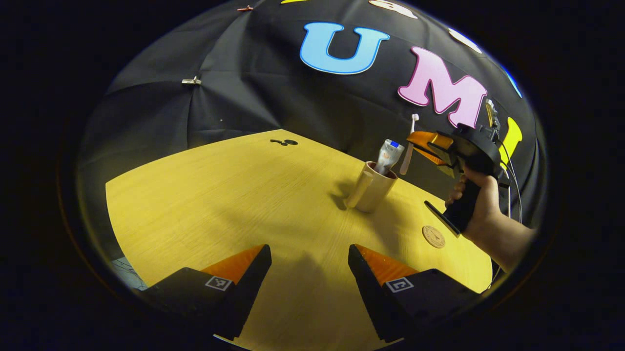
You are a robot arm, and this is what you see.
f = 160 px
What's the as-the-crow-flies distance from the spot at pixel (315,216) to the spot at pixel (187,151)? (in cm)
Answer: That's roughly 37.9 centimeters.
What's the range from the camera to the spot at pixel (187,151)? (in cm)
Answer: It's roughly 31.5 centimeters from the lens.
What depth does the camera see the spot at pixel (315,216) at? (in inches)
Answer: Its depth is about 10.7 inches.
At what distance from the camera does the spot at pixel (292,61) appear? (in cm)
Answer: The spot at pixel (292,61) sits about 44.9 centimeters away.
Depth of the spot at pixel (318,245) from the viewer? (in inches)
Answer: Depth: 8.6 inches.
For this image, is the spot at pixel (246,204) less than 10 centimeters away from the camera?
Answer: No
